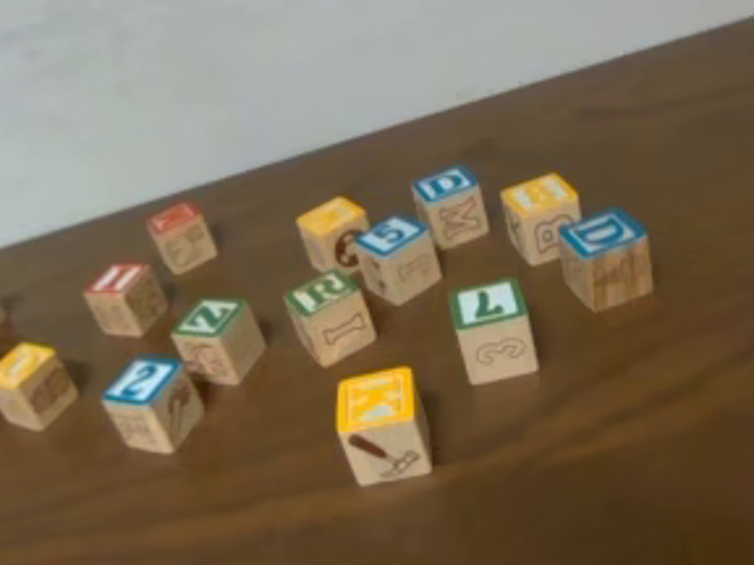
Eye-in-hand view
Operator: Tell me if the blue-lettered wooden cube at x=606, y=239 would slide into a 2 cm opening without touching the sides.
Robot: nope
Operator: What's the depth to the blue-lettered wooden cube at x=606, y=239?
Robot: 15 in
